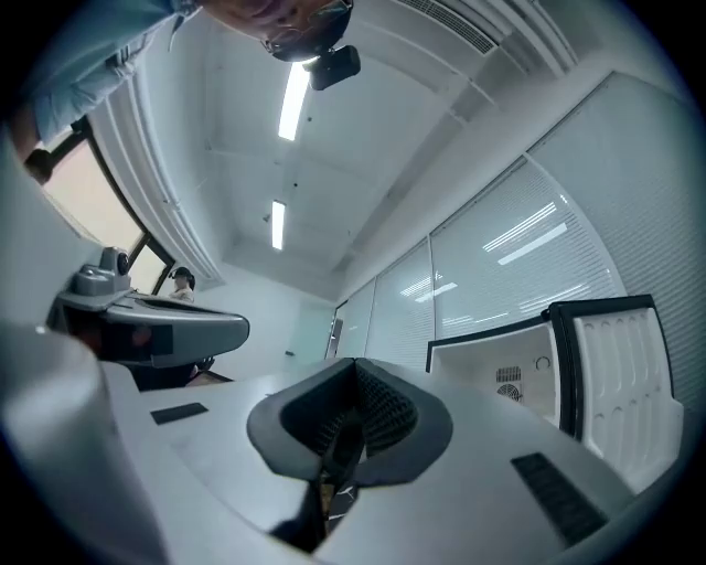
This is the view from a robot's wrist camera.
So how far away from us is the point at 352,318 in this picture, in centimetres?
283.3
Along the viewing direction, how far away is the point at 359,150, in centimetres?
188.7
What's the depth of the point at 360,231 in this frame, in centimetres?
316.6
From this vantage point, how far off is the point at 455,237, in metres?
1.241
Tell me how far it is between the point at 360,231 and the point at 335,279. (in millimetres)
1833
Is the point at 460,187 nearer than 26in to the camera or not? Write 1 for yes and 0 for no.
0
